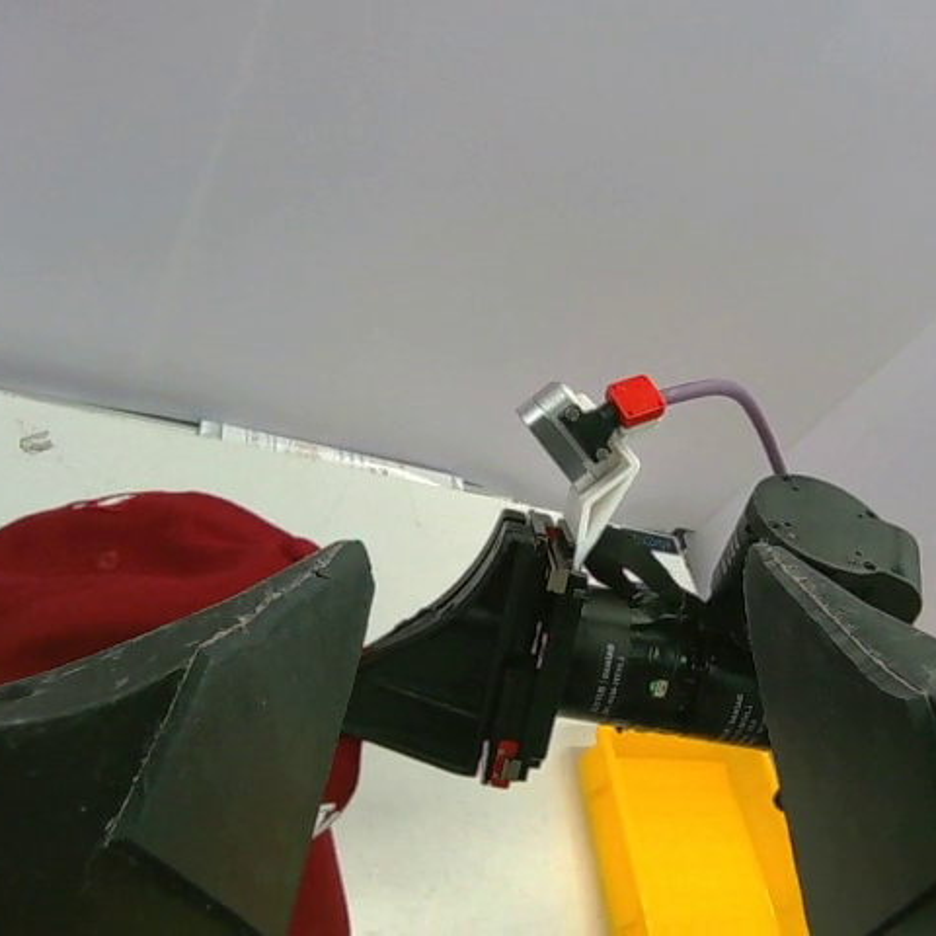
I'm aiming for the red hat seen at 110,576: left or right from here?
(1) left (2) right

(1)

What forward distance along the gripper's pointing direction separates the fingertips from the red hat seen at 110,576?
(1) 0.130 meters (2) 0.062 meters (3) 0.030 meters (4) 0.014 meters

(2)

